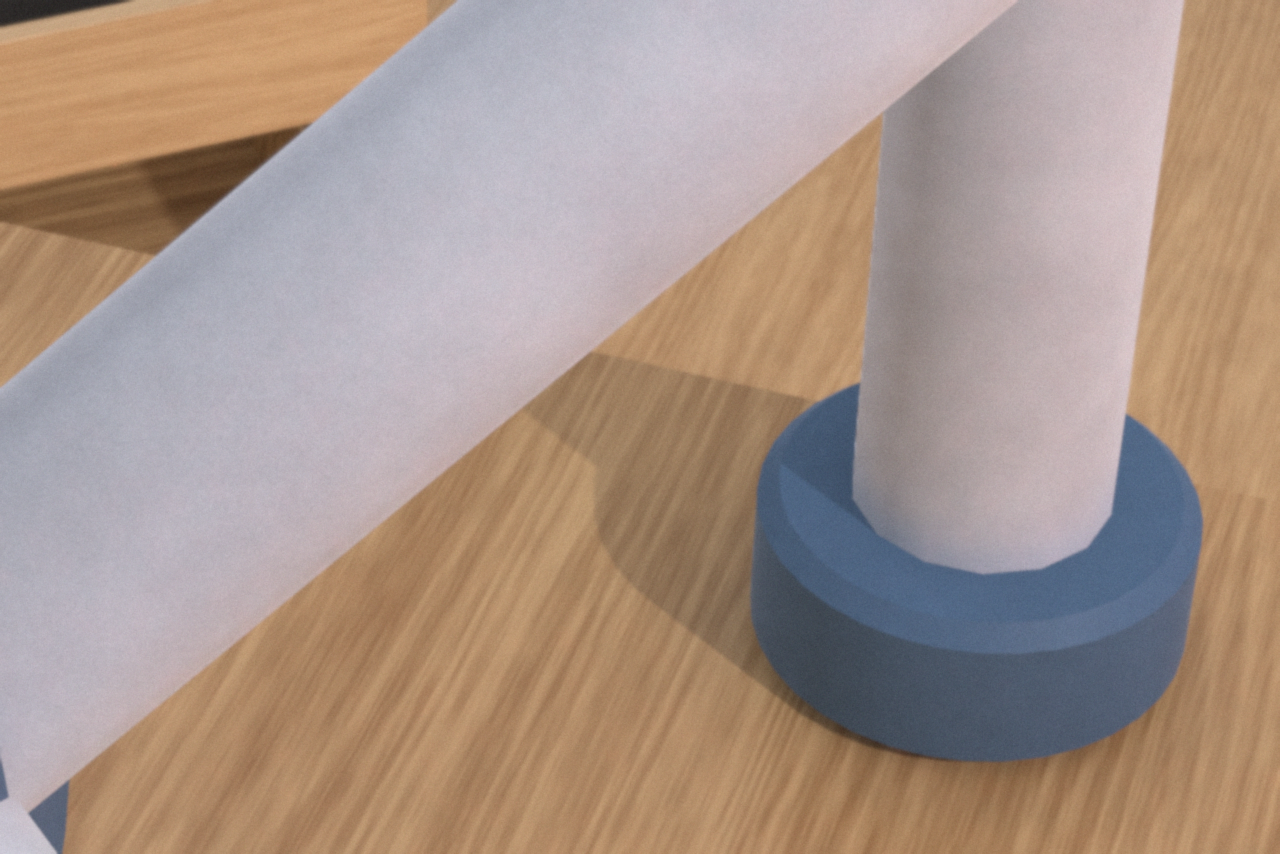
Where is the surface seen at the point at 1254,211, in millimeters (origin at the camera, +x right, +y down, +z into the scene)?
(370, -130, 2278)

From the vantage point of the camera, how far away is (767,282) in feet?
7.241

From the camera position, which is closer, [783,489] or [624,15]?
[624,15]

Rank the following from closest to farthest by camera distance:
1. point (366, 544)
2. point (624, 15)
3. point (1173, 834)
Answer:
point (624, 15)
point (1173, 834)
point (366, 544)

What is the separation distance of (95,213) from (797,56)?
1453 millimetres

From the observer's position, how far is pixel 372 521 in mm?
540

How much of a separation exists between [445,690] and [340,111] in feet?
0.704

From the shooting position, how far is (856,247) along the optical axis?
2.237m

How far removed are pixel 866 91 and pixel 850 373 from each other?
1628 mm

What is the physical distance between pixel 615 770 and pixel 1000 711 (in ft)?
0.238

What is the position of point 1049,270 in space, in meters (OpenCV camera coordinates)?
(0.071, -0.027, 0.657)

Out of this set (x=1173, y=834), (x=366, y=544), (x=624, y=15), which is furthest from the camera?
(x=366, y=544)

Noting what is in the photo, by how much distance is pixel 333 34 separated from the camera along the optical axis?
1.674 meters

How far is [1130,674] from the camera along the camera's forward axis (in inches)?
27.75

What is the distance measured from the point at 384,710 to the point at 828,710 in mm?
84

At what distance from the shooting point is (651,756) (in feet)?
2.327

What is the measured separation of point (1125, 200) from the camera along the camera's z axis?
65.5cm

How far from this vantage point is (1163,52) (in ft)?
2.107

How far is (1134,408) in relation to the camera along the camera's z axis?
212.5cm

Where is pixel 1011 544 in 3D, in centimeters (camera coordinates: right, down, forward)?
(6.8, 2.2, 69.6)

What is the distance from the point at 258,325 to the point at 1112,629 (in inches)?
9.03

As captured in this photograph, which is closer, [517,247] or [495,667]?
[517,247]

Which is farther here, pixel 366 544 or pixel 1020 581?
pixel 366 544
